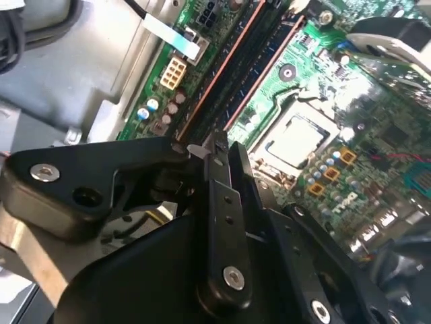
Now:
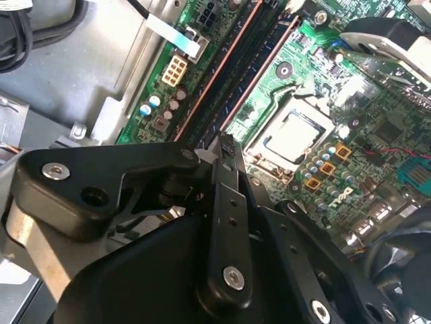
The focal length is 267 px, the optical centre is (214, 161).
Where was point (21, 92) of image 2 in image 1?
[15, 94]
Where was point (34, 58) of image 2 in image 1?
[27, 60]
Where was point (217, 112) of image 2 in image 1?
[217, 116]
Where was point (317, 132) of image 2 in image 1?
[321, 136]
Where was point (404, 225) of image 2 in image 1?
[411, 232]
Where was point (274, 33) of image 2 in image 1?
[277, 34]
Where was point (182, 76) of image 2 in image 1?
[182, 79]
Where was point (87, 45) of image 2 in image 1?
[82, 46]
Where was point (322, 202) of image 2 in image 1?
[326, 207]
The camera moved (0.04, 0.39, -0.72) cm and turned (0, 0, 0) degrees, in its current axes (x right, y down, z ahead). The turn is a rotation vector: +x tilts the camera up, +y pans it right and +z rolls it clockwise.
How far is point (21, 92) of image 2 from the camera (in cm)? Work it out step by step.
Match in image 1: (15, 94)
Lens distortion: small
With the camera's turn undone = (15, 94) rotated by (0, 0, 0) degrees = (15, 94)
Shift in x = 15 - 21 = -6 px, too small to triangulate
Estimated depth: about 21.0 cm
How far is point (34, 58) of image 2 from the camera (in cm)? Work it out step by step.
Match in image 1: (27, 60)
Lens distortion: small
With the camera's turn undone = (27, 60) rotated by (0, 0, 0) degrees = (27, 60)
Shift in x = 27 - 34 = -7 px, too small to triangulate
Estimated depth: about 19.8 cm
